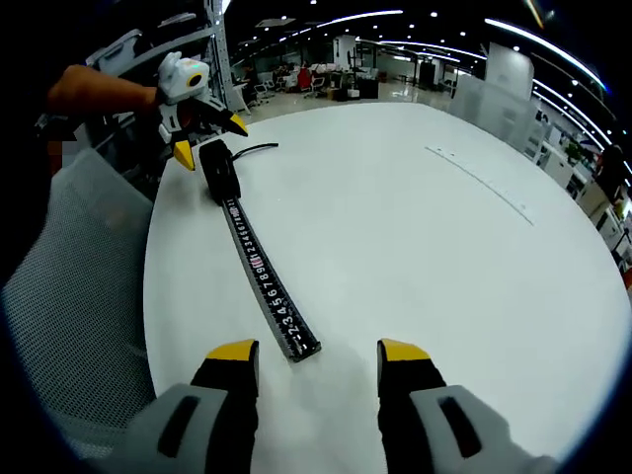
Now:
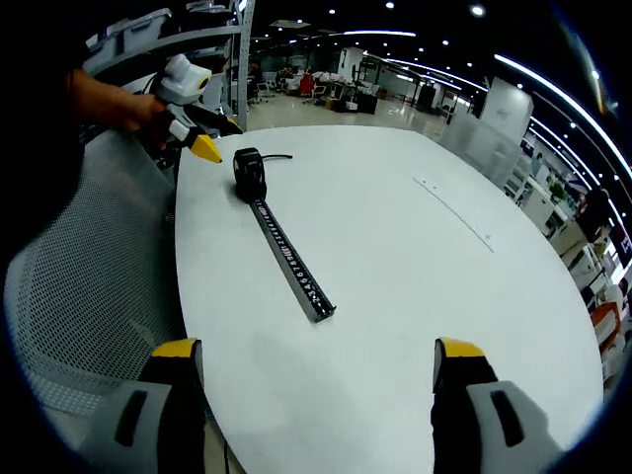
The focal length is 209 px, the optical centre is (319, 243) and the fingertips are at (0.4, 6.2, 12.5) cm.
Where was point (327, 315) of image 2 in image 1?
[310, 353]
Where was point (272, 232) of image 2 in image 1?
[240, 237]
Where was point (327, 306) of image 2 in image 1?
[309, 340]
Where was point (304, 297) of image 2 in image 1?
[276, 326]
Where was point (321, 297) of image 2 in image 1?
[300, 326]
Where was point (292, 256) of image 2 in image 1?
[264, 267]
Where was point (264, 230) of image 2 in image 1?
[233, 236]
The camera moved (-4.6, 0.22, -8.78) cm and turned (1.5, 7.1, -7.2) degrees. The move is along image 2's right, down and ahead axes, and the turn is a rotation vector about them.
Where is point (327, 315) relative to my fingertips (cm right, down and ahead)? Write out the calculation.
Match in image 1: (310, 353)
Lens distortion: small
Without the rotation = (310, 353) rotated by (-1.5, -7.1, 7.2) degrees = (269, 358)
Shift in x = 269 − 327 = -58 px
Pixels from centre = 269 − 319 = -50 px
Depth = (focal length × move right − pixels from centre × move ahead) / shift = (209 × (-4.6) − (-50) × (-8.78)) / (-58) = (-961.4 − 439) / (-58) = -1400.4 / (-58) = 24.1 cm
Right of the camera ≈ 1.0 cm
Down from the camera ≈ 8.8 cm
Offset = (right, down, depth) − fingertips = (1.0, 8.8, 24.1) − (0.4, 6.2, 12.5) = (0.6, 2.6, 11.6) cm
Between the fingers? no
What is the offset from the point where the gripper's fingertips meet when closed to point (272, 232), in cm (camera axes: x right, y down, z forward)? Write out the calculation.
Match in image 1: (240, 237)
Lens distortion: small
Without the rotation = (240, 237) rotated by (-1.5, -7.1, 7.2) degrees = (210, 230)
Shift in x = 210 − 272 = -62 px
Pixels from centre = 210 − 319 = -109 px
Depth = (focal length × move right − pixels from centre × move ahead) / shift = (209 × (-4.6) − (-109) × (-8.78)) / (-62) = (-961.4 − 957.02) / (-62) = -1918.42 / (-62) = 30.9 cm
Right of the camera = (x − centre x) × depth / focal length = (272 − 319) × 30.9 / 209 = -6.9 cm
Down from the camera = (y − centre y) × depth / focal length = (232 − 243) × 30.9 / 209 = -1.6 cm
Offset = (right, down, depth) − fingertips = (-6.9, -1.6, 30.9) − (0.4, 6.2, 12.5) = (-7.3, -7.8, 18.4) cm
Between the fingers? no
